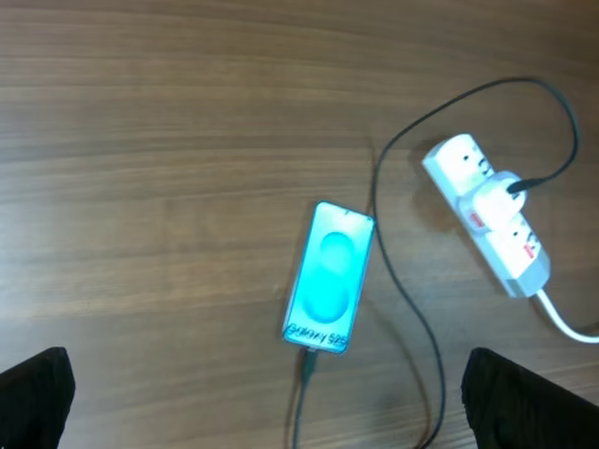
Q1. the depth at the point at (518, 90) (mm)? Reply in plain English.
A1. 549 millimeters.

Q2. the depth at the point at (105, 187) (mm)? Reply in plain English.
A2. 360 millimeters.

Q3. the depth at the point at (233, 242) (mm)? Reply in plain English.
A3. 396 millimeters.

Q4. the depth at the point at (43, 195) (mm)? Reply in plain English.
A4. 341 millimeters.

Q5. the depth at the point at (231, 171) (mm)? Reply in plain English.
A5. 403 millimeters.

Q6. the depth at the point at (365, 198) (mm)? Reply in plain English.
A6. 452 millimeters.

Q7. depth from camera for the point at (101, 38)
Answer in mm. Reply in plain English.
A7. Close to 373 millimeters.

Q8. In the actual world, the point at (233, 242) is how far from the point at (105, 187) (mm)? Reply in plain English.
A8. About 130 millimeters.

